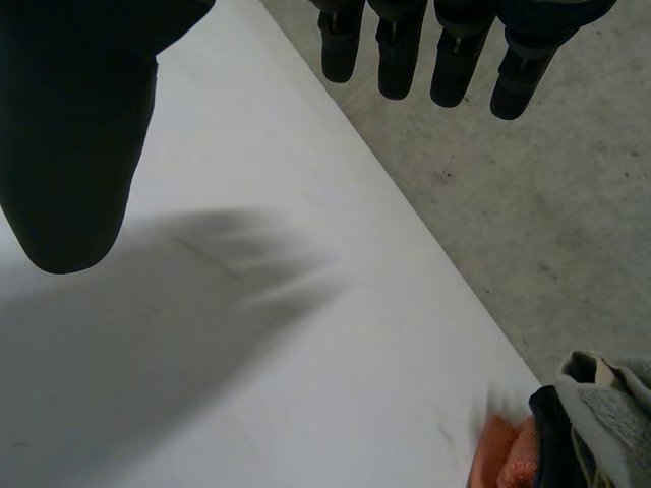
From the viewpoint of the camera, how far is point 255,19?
626 millimetres

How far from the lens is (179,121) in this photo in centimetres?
27.3

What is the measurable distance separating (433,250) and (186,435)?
1.673ft

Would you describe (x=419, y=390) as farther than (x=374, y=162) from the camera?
No

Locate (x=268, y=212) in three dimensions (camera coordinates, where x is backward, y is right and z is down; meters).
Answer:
(-0.288, -0.039, -0.020)

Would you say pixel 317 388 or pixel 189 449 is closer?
pixel 189 449

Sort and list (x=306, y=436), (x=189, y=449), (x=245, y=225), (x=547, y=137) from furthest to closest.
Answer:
(x=547, y=137) → (x=245, y=225) → (x=306, y=436) → (x=189, y=449)

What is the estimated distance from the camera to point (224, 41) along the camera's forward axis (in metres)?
0.445

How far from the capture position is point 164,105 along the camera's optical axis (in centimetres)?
27.1

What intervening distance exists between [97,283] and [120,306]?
13mm

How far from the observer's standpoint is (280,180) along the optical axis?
1.094ft

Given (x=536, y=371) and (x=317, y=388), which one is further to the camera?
(x=536, y=371)

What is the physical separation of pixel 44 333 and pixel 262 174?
208mm

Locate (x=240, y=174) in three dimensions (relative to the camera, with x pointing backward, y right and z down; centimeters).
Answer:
(-29.2, -5.9, -4.8)

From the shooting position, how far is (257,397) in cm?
18.4

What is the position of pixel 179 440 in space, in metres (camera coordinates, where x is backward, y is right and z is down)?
(-0.146, -0.052, 0.073)

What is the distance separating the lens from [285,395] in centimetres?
19.7

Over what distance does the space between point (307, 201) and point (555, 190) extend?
1.383ft

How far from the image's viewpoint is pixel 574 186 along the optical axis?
22.33 inches

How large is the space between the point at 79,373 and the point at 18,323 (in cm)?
2.5

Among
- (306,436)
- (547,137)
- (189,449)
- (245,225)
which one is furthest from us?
(547,137)

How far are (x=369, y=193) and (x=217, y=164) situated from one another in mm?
277

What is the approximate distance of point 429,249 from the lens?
0.587 metres
